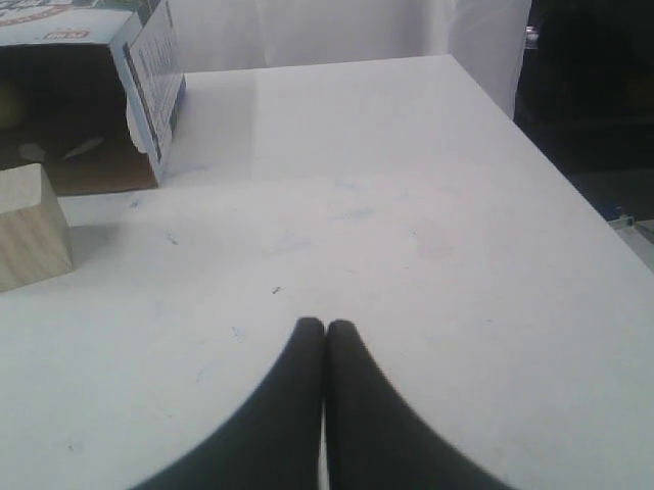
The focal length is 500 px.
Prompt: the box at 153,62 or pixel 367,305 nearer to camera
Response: pixel 367,305

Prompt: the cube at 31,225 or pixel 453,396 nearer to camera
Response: pixel 453,396

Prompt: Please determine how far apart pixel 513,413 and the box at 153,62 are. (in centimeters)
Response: around 42.2cm

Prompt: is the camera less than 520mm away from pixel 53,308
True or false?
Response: true

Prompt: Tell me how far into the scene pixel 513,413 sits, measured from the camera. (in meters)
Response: around 0.266m

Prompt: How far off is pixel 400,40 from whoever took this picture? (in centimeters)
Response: around 83.7cm

